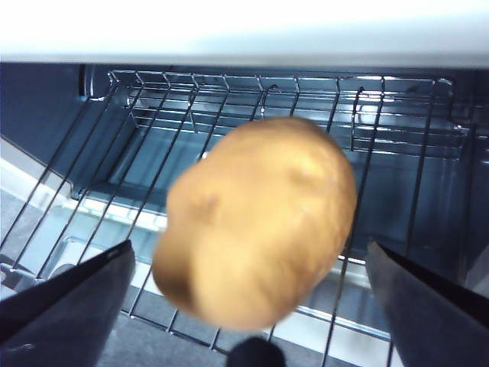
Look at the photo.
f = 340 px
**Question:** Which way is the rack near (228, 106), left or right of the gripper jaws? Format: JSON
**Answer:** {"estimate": "left"}

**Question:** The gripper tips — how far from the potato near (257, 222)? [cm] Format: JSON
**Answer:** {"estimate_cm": 3.8}

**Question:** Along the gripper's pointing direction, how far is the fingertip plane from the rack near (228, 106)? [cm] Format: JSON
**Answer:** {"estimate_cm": 16.5}

